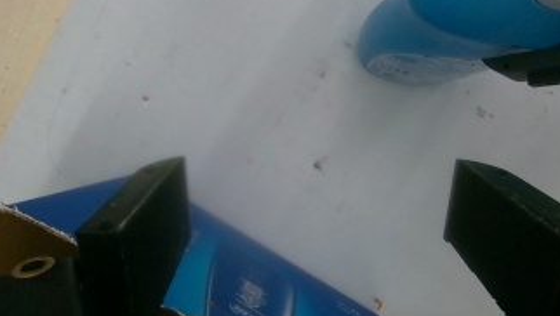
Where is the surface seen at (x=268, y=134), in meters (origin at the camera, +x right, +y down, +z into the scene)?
(-0.009, -0.020, 0.320)

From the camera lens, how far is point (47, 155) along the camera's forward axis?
325mm

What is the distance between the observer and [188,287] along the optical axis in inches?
7.60

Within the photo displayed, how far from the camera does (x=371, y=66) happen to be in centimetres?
29.6

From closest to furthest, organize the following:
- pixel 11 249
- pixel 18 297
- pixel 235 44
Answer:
pixel 18 297 < pixel 11 249 < pixel 235 44

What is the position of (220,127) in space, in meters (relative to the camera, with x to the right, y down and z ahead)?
(-0.051, -0.026, 0.321)

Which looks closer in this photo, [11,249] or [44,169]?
[11,249]

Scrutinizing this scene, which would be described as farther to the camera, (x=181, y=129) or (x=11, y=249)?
(x=181, y=129)

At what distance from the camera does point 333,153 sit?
32.1 cm

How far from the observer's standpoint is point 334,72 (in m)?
0.32

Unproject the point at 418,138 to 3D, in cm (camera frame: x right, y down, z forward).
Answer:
(11.7, -1.7, 31.9)

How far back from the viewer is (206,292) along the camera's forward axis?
0.649ft

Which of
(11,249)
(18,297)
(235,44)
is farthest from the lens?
(235,44)

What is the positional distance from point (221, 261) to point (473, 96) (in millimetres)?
243

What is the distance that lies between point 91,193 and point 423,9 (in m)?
0.21

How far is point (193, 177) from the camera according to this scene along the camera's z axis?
1.066ft

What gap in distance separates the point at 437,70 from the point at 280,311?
18.1cm

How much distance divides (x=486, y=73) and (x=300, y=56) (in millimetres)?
155

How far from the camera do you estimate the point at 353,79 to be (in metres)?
0.32

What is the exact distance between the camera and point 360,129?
1.046 feet

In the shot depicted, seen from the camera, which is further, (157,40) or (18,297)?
(157,40)

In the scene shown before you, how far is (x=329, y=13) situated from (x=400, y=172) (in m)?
0.15

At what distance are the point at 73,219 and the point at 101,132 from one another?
15.4 centimetres
